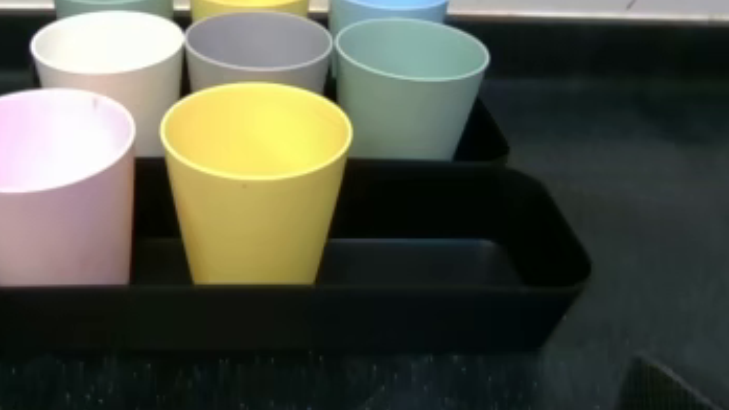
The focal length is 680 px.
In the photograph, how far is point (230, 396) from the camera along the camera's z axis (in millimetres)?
275

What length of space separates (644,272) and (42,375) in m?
0.30

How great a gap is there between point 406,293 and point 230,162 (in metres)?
0.10

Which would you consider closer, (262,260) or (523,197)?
(262,260)

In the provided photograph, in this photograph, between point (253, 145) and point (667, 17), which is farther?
point (667, 17)

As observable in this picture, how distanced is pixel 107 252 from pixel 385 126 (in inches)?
6.31

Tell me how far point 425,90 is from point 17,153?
0.639ft

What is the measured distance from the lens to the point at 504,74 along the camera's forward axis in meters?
0.55

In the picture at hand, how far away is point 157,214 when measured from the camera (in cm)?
33.7

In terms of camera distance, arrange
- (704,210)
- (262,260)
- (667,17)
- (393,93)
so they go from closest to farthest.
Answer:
(262,260) → (393,93) → (704,210) → (667,17)

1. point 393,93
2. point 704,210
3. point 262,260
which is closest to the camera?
point 262,260

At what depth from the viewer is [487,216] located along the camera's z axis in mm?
367

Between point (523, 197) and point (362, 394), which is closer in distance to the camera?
point (362, 394)

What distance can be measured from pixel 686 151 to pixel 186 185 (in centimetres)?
36.3

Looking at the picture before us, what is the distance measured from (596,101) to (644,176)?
4.27 inches

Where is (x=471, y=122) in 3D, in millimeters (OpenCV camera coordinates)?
(61, -49, 411)

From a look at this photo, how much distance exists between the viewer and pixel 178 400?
0.27 m

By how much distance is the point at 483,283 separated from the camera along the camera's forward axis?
1.146ft

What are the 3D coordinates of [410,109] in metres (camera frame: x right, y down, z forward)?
(0.022, -0.049, 0.352)

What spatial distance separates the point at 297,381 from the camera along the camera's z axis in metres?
0.29

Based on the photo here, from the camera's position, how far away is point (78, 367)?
0.28 metres

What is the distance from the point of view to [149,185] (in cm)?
32.7

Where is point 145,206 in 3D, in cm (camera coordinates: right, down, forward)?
(-11.2, 0.1, 33.3)
